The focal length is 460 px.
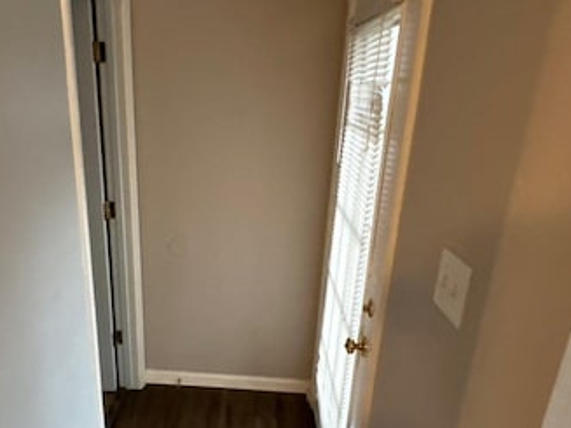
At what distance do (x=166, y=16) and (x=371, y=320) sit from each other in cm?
164

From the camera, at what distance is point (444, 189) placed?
3.32ft

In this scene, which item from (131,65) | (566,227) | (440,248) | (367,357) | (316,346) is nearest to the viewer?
(566,227)

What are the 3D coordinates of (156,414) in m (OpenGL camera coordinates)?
(-0.71, -1.09, -2.36)

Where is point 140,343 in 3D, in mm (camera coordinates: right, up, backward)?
(-838, -741, -2499)

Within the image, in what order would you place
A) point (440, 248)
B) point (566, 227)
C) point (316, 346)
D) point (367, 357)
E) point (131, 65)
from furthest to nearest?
point (316, 346)
point (131, 65)
point (367, 357)
point (440, 248)
point (566, 227)

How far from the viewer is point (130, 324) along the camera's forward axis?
2.43 m

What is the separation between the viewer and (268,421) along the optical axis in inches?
94.9

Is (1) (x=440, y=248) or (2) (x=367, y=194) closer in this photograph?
(1) (x=440, y=248)

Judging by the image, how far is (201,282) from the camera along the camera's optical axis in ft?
8.14

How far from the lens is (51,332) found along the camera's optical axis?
1.29 meters

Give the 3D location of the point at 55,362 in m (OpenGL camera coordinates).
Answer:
(-0.72, -0.47, -1.32)

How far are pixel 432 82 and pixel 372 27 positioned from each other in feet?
2.12

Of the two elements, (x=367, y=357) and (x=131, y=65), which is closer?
(x=367, y=357)

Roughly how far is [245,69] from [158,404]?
1827mm

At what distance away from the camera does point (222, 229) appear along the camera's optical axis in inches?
94.8

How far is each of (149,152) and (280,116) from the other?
674 millimetres

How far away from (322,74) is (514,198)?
5.26 feet

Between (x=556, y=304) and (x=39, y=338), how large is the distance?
1209 mm

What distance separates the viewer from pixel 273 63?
2.21m

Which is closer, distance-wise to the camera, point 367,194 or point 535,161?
point 535,161

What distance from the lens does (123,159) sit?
85.5 inches

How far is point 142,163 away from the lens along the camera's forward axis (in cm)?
229
